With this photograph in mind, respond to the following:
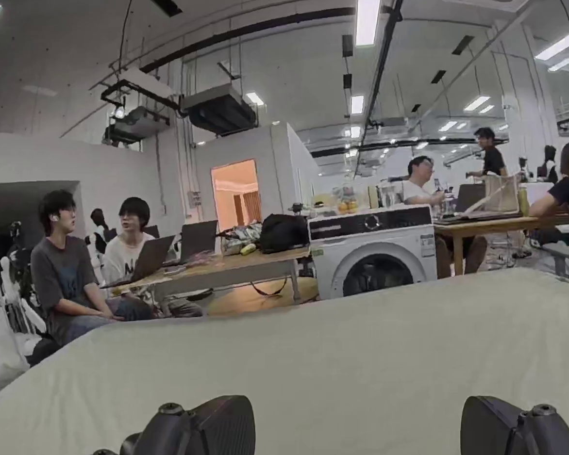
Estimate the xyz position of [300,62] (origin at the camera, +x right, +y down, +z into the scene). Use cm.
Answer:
(17.7, -438.7, 665.8)

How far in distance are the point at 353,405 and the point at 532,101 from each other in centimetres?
717.8

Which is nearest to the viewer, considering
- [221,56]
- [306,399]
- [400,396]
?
[400,396]

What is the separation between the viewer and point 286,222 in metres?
1.259

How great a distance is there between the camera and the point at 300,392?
1.388 feet

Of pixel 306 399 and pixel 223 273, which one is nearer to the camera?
pixel 306 399

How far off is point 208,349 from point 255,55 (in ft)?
23.074

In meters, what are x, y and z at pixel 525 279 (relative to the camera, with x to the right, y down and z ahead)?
(0.806, 0.148, 0.674)

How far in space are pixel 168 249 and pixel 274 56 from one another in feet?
21.163

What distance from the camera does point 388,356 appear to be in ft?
1.543

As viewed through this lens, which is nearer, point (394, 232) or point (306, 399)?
point (306, 399)

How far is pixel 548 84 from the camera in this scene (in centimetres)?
384.9

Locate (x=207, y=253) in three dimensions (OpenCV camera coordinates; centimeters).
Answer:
(-43.3, 13.4, 151.6)

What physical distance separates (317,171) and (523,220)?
281.92 inches

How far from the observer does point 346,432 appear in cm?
29.8

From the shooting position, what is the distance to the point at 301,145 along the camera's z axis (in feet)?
24.433

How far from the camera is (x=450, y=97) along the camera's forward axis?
23.004 feet

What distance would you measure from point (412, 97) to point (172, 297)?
29.069 ft

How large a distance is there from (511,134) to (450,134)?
106.20 inches

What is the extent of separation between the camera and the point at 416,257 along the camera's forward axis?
3.857 feet

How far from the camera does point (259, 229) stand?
156.9cm

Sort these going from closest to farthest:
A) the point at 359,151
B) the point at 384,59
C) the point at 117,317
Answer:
1. the point at 117,317
2. the point at 384,59
3. the point at 359,151

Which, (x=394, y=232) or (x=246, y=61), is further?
(x=246, y=61)
